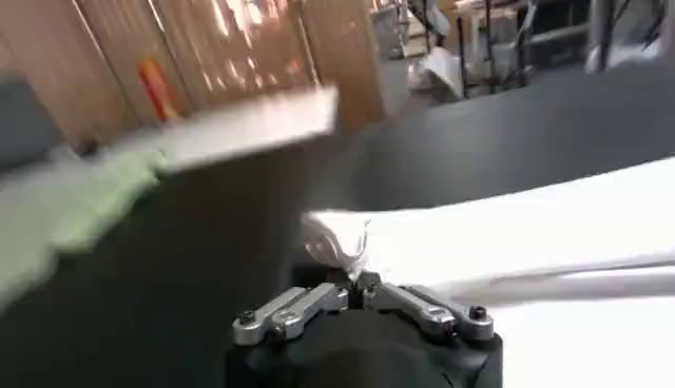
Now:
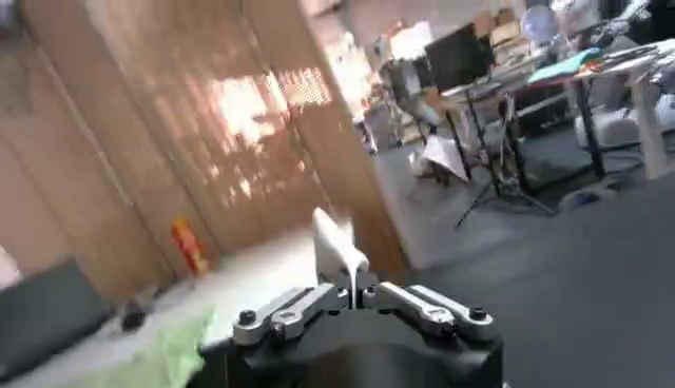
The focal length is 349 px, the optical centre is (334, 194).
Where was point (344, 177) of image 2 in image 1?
[337, 39]
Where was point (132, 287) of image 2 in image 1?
[93, 129]
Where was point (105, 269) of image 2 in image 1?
[65, 106]
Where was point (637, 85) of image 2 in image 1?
out of view
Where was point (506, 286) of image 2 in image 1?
[492, 126]
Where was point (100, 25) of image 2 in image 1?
out of view
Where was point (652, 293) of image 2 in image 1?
[651, 129]
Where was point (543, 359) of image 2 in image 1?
[518, 174]
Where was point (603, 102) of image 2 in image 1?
[626, 35]
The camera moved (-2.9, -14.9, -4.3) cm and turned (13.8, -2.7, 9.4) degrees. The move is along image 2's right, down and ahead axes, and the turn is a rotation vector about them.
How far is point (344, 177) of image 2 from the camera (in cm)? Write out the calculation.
Match in image 1: (337, 39)
Lens distortion: small
With the camera's turn undone = (337, 39) rotated by (-13.8, 2.7, -9.4) degrees = (336, 131)
Disparity in y = 131 − 177 = -46 px
Pixels from centre = 131 − 194 = -63 px
Depth = (focal length × move down − pixels from centre × move ahead) / disparity = (349 × (-14.9) − (-63) × (-4.3)) / (-46) = (-5200.1 − 270.9) / (-46) = -5471 / (-46) = 118.9 cm
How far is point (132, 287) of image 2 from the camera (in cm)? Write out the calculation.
Match in image 1: (93, 129)
Lens distortion: small
With the camera's turn undone = (93, 129) rotated by (-13.8, 2.7, -9.4) degrees = (117, 252)
Disparity in y = 252 − 287 = -35 px
Pixels from centre = 252 − 194 = 58 px
Depth = (focal length × move down − pixels from centre × move ahead) / disparity = (349 × (-14.9) − 58 × (-4.3)) / (-35) = (-5200.1 − (-249.4)) / (-35) = -4950.7 / (-35) = 141.4 cm
